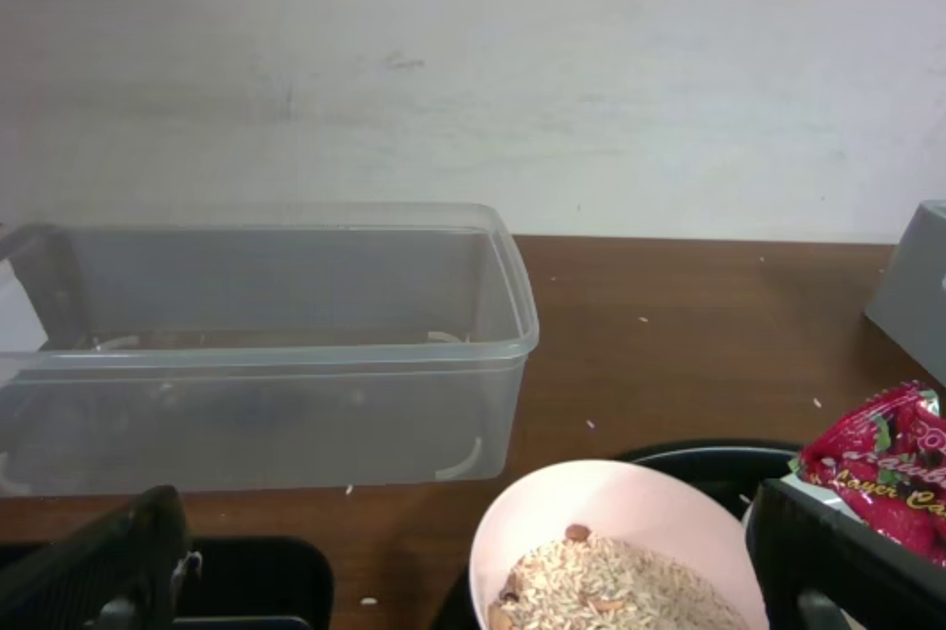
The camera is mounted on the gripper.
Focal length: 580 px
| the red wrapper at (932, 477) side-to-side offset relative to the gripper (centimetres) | 14.8 to the right |
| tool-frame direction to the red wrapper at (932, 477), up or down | down |
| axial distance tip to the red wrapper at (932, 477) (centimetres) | 7.1 |
